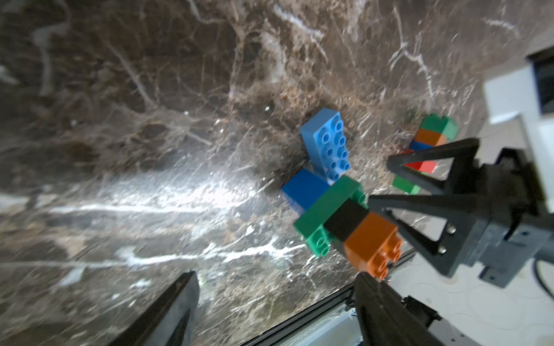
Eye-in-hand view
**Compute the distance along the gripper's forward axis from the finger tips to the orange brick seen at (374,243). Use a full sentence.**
Ignoring sideways offset, the orange brick seen at (374,243) is ahead of the fingertips along the gripper's axis by 32 mm.

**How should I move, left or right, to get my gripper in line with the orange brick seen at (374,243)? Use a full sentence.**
Compared with the jaws, the orange brick seen at (374,243) is off to the right.

